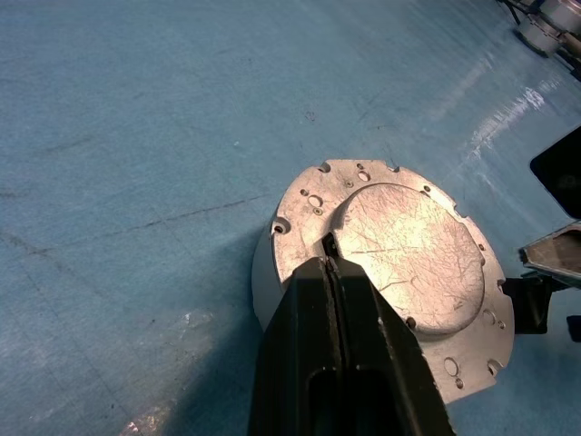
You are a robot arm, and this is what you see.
[request] How far from the camera would you say the spot at (171, 332) is? Give it in centimetres.
[reply] Approximately 12.2 cm.
[request] Is the spot at (251, 47) more in the foreground than the spot at (339, 183)? Reply YES or NO.
[reply] NO.
[request] Give me the range from the camera to the spot at (111, 299). Give it in centimetres.
[reply] Approximately 12.0 cm.
[request] Which of these two is further from the camera: the spot at (389, 363), the spot at (153, 73)?
[reply] The spot at (153, 73).
[request] How far does the camera sit from the spot at (112, 149)? Give it in centimetres.
[reply] Approximately 15.0 cm.
